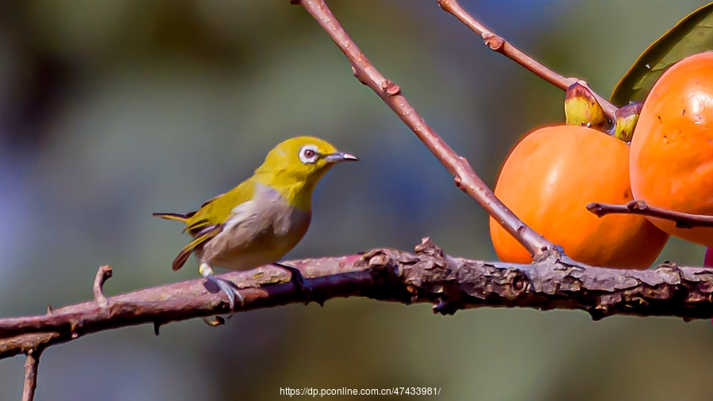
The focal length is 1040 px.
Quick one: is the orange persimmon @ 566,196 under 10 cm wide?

yes

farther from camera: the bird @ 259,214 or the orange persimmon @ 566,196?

bird

